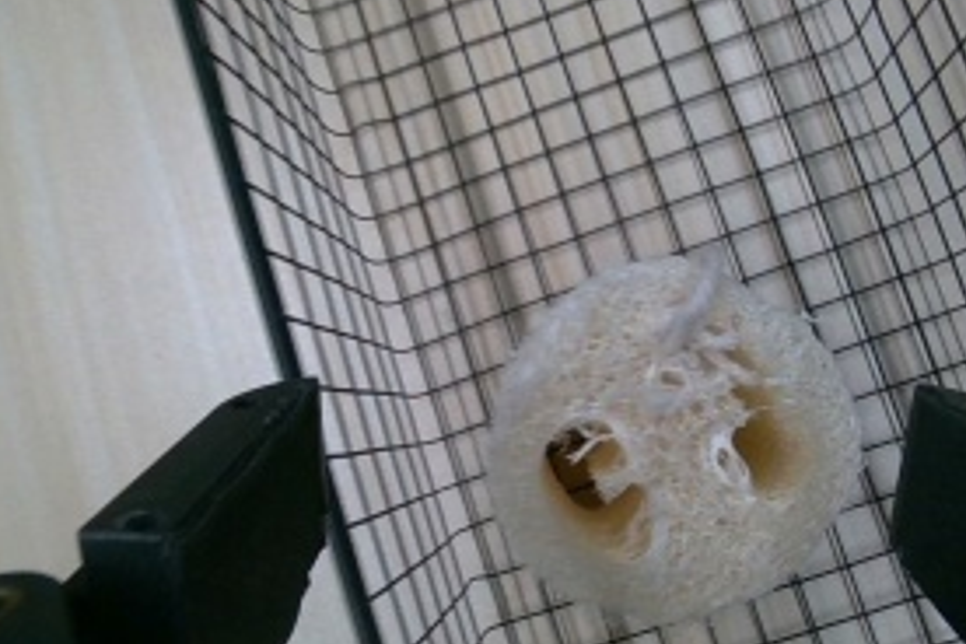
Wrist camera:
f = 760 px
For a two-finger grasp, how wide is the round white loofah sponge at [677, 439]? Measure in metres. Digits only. 0.061
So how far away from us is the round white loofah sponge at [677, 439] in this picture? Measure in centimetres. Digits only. 12.6
